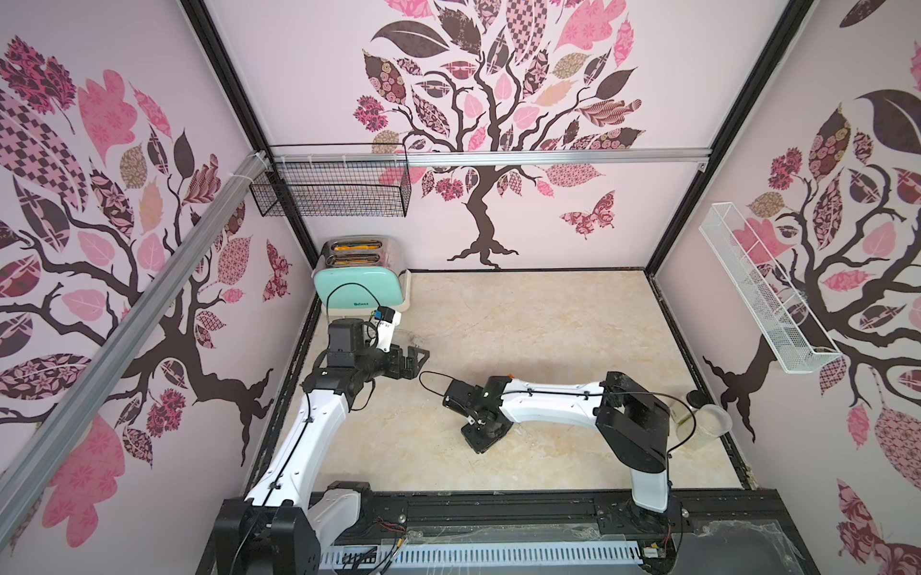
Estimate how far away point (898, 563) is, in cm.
56.4
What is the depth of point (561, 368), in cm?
98.8
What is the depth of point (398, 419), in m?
0.903
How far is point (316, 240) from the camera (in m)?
1.177
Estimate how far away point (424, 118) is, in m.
0.885
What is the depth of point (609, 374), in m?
0.519
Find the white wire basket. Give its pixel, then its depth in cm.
(794, 332), 67.3 cm
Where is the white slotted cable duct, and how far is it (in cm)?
(624, 554), 71.3 cm
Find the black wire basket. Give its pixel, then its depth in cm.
(373, 177), 95.0 cm
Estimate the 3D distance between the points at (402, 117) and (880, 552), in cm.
127.6
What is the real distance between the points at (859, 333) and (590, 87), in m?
0.726
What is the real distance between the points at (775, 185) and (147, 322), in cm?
125.4
